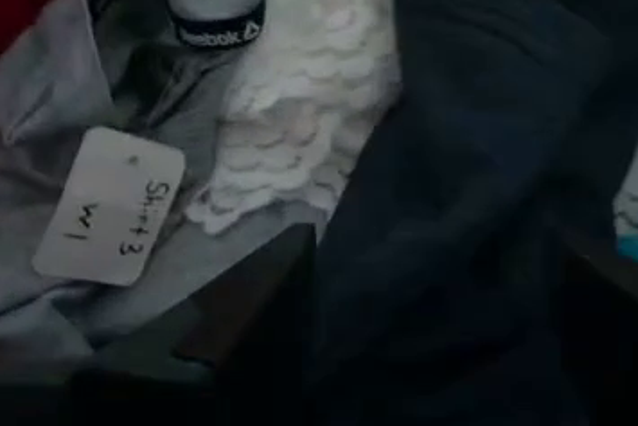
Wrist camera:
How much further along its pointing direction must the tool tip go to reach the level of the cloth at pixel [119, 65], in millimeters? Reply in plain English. Measured along the approach axis, the fingertips are short of the cloth at pixel [119, 65] by 113 mm.
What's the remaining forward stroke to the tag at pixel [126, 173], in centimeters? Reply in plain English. The forward distance from the fingertips along the gripper's pointing direction to the tag at pixel [126, 173] is 8.9 cm.
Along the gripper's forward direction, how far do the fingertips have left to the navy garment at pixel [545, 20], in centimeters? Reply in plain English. In the pointing direction, the distance still to close between the jaws and the navy garment at pixel [545, 20] is 7.4 cm.
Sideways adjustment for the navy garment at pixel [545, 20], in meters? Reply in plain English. With respect to the gripper tips, the lateral displacement of the navy garment at pixel [545, 20] is 0.034 m to the right.
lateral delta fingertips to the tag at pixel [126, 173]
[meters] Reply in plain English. Laterally, the tag at pixel [126, 173] lies away from the gripper tips by 0.102 m to the left.
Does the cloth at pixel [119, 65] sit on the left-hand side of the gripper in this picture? Yes.
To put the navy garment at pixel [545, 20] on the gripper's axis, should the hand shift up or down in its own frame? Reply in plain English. In the gripper frame, the vertical direction toward the navy garment at pixel [545, 20] is up.
